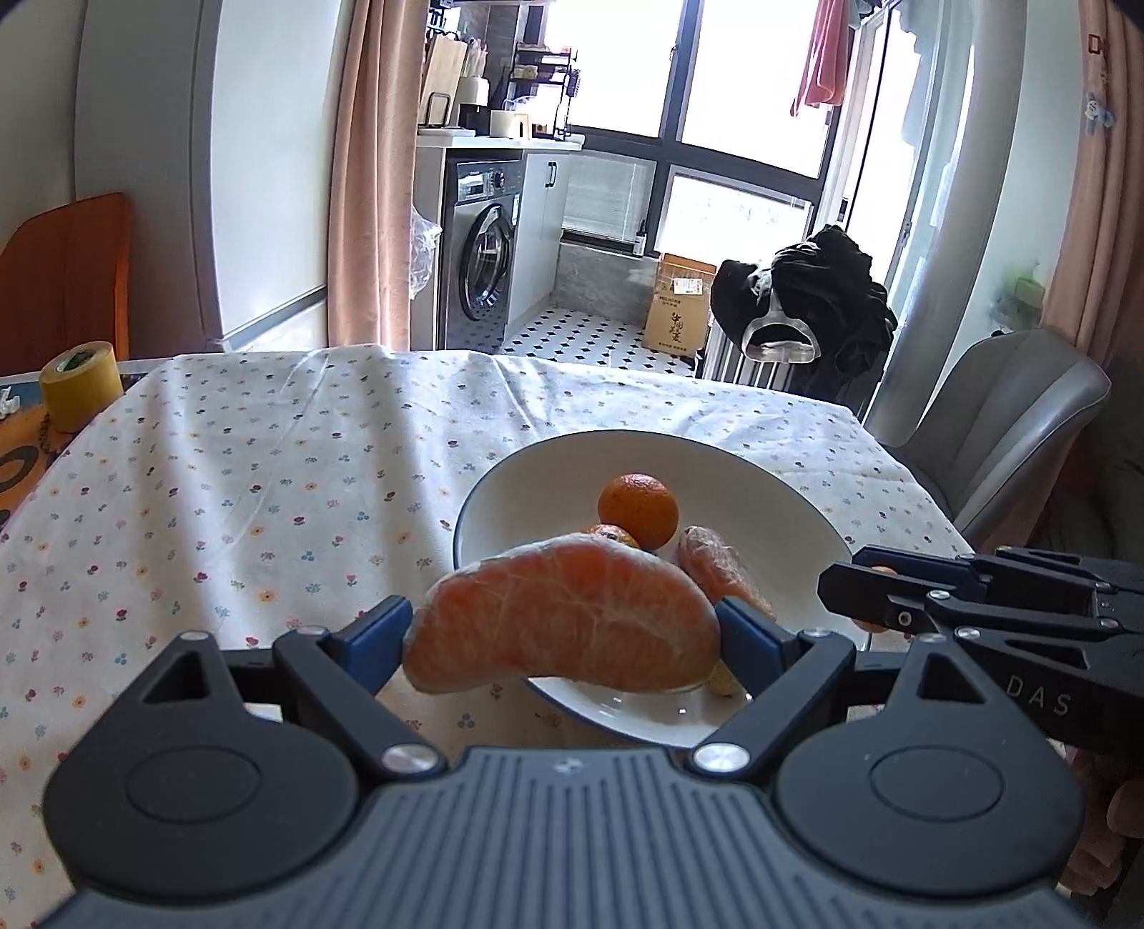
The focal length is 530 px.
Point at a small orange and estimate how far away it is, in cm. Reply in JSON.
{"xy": [637, 504], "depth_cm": 26.7}
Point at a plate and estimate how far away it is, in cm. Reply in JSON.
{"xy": [545, 488], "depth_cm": 29.1}
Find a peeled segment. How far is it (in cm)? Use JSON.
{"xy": [578, 607], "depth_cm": 12.6}
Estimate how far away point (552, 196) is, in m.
2.254
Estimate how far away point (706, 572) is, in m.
0.256
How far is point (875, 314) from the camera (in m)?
1.011
